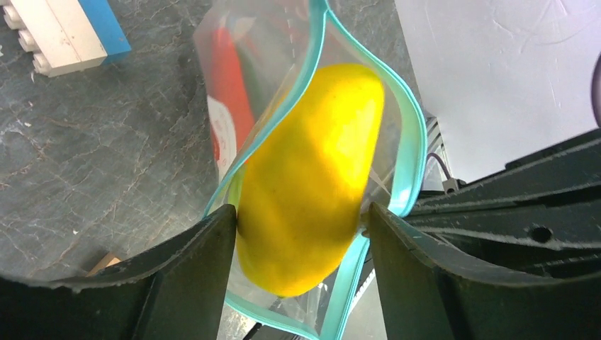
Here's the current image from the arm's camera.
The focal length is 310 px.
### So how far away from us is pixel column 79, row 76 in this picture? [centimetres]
about 25.1 centimeters

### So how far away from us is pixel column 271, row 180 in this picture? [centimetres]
about 13.2 centimeters

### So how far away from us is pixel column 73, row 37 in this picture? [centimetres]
about 22.3 centimeters

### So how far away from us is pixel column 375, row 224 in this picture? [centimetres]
about 12.9 centimeters

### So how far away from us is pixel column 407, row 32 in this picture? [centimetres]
about 64.5 centimeters

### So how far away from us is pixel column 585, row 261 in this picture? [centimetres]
about 14.6 centimeters

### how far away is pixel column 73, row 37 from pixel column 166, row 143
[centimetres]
about 11.0 centimeters

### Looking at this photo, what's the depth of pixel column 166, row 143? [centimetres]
about 30.0 centimeters

